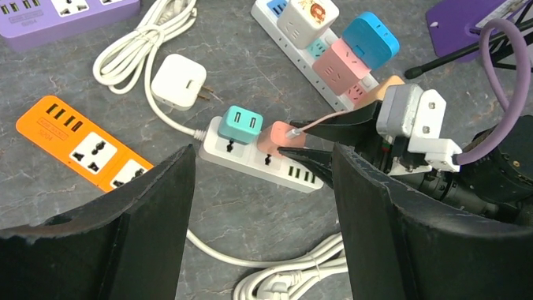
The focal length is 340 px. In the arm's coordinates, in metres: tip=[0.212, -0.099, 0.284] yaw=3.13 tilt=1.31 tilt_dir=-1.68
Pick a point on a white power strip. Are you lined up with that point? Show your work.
White power strip: pixel (245, 159)
Going straight down, the gripper lands at: (188, 220)
Error right in the image ≈ 0.058 m
Error up in the image ≈ 0.068 m
Image right, in the arm's axes = (cos(yaw), sin(yaw)) = (cos(3.13), sin(3.13)) = (-1.000, 0.012)
Image up, in the arm's axes = (-sin(yaw), cos(yaw)) = (-0.012, -1.000)
Move = error right * image right + error up * image up = 0.058 * (-1.000, 0.012) + 0.068 * (-0.012, -1.000) = (-0.059, -0.067) m
New position = tip + move = (0.212, -0.099) + (-0.059, -0.067) = (0.153, -0.166) m
Distance to move = sqrt((-0.059)^2 + (-0.067)^2) = 0.089 m
Lined up (within 0.02 m)? 0.089 >= 0.02, so no
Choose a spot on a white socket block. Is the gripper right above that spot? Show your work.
White socket block: pixel (311, 12)
Going straight down, the gripper lands at: (188, 220)
Error right in the image ≈ 0.125 m
Error up in the image ≈ 0.254 m
Image right, in the arm's axes = (cos(yaw), sin(yaw)) = (cos(3.13), sin(3.13)) = (-1.000, 0.012)
Image up, in the arm's axes = (-sin(yaw), cos(yaw)) = (-0.012, -1.000)
Move = error right * image right + error up * image up = 0.125 * (-1.000, 0.012) + 0.254 * (-0.012, -1.000) = (-0.128, -0.253) m
New position = tip + move = (0.212, -0.099) + (-0.128, -0.253) = (0.084, -0.352) m
Distance to move = sqrt((-0.128)^2 + (-0.253)^2) = 0.284 m
Lined up (within 0.02 m)? 0.284 >= 0.02, so no
